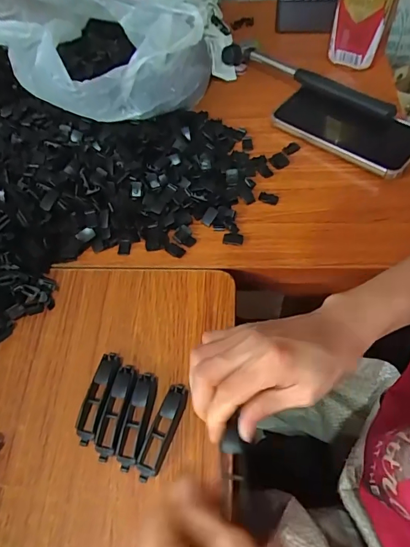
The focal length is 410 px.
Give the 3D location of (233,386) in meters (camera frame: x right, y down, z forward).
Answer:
(0.018, 0.074, 0.268)

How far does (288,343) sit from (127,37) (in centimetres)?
44.7

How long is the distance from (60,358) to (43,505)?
0.395 feet

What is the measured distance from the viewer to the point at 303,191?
459 mm

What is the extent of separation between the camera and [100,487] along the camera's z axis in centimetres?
31.9

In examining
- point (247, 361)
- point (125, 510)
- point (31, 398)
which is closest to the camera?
point (247, 361)

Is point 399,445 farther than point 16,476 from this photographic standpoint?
No

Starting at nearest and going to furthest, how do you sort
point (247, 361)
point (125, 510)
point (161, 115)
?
point (247, 361), point (125, 510), point (161, 115)

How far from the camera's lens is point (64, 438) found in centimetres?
34.0

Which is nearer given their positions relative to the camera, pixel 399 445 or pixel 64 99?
pixel 399 445

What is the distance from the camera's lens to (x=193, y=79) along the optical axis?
19.66 inches

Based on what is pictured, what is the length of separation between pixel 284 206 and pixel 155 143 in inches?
6.63

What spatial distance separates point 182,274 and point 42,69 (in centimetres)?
24.4

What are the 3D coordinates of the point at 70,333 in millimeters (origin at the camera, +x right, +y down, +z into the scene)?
(-129, 57, 389)

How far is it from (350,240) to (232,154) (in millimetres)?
172

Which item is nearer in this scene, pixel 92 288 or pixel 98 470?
pixel 98 470

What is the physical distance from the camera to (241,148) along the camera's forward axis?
19.47 inches

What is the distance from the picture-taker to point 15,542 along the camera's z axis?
30.4 centimetres

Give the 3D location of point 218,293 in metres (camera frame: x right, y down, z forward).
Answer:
(0.013, 0.020, 0.401)

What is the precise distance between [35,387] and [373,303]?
0.969ft

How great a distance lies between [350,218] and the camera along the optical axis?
0.44 metres

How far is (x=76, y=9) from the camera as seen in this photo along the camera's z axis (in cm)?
48.8

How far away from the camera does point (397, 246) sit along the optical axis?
41.8 cm
